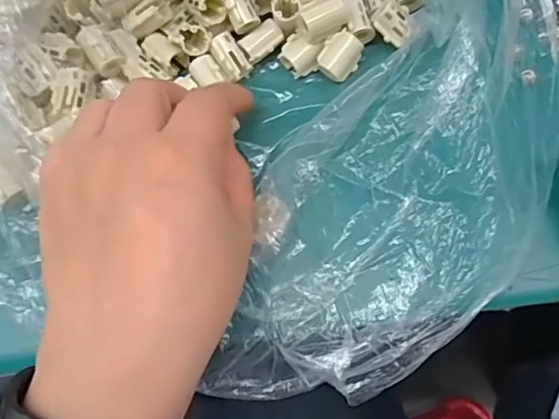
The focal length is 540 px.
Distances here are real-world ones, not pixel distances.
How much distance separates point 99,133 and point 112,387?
0.302 ft

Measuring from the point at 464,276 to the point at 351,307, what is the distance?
5.1 cm

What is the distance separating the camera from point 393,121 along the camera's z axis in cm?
25.6

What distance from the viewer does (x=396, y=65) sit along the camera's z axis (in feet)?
0.85

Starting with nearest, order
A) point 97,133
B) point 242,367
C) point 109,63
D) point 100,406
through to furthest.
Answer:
point 100,406
point 97,133
point 242,367
point 109,63

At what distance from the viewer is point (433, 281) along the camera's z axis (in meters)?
0.23

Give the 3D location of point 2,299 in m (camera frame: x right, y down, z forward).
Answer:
(-0.115, 0.037, 0.239)

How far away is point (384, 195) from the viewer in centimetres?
24.7

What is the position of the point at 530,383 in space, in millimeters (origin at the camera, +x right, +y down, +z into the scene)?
(221, 153, 464)

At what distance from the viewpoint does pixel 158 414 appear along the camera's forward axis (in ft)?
0.61

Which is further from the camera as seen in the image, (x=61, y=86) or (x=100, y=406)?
(x=61, y=86)

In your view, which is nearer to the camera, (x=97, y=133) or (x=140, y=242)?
(x=140, y=242)

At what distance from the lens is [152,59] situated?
26.8cm

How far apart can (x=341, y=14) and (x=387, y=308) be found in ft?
0.46

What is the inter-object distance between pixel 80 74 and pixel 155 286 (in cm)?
12.4

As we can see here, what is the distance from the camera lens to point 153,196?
188 millimetres

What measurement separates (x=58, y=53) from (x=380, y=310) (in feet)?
0.62

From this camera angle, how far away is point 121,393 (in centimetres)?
18.4

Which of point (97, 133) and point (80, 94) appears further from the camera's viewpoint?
point (80, 94)

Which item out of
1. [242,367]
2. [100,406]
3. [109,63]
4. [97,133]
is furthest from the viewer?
[109,63]

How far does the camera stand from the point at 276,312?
0.23 metres

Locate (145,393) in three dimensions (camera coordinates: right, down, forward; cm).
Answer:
(-4.4, 6.0, 18.4)
